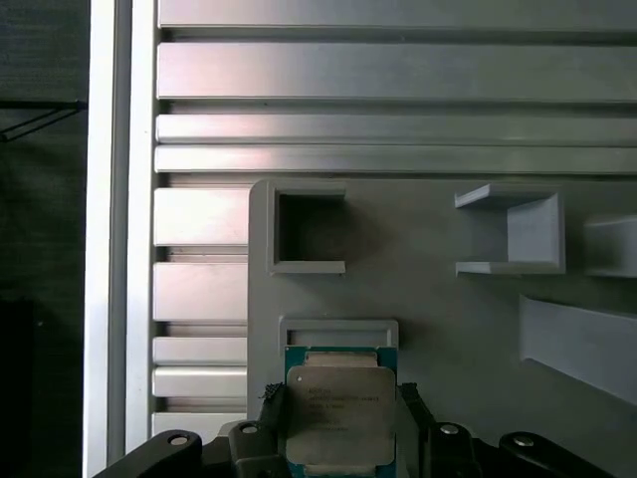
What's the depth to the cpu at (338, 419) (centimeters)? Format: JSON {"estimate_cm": 15.1}
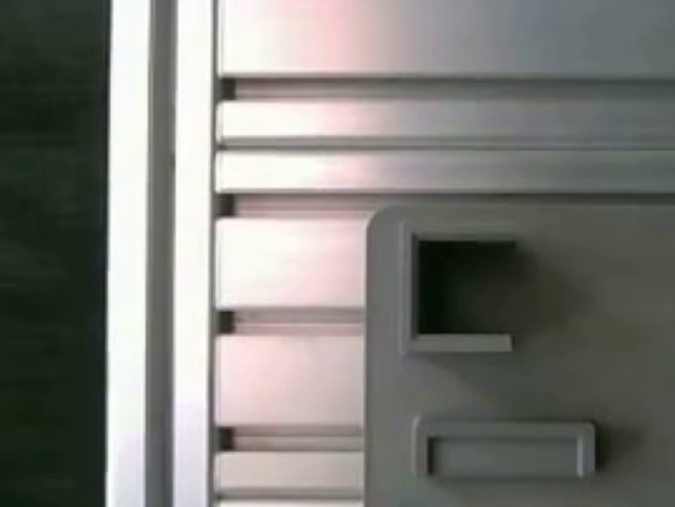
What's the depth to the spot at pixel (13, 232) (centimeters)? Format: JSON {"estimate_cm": 125.3}
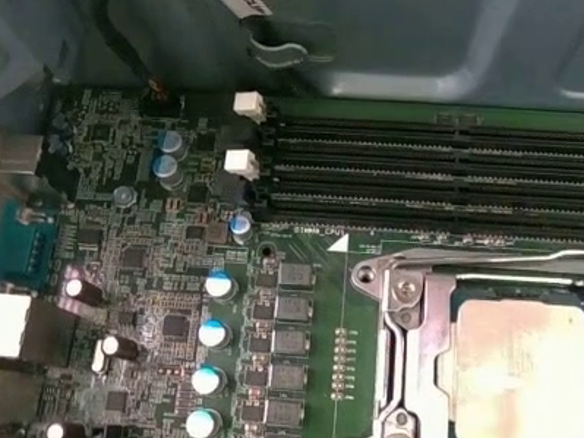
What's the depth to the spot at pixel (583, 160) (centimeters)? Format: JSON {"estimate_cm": 18.5}
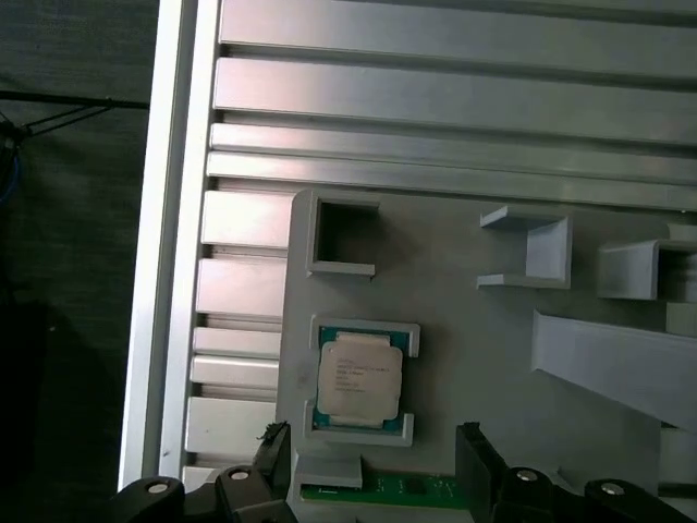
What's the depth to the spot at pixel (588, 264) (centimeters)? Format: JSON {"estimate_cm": 24.5}
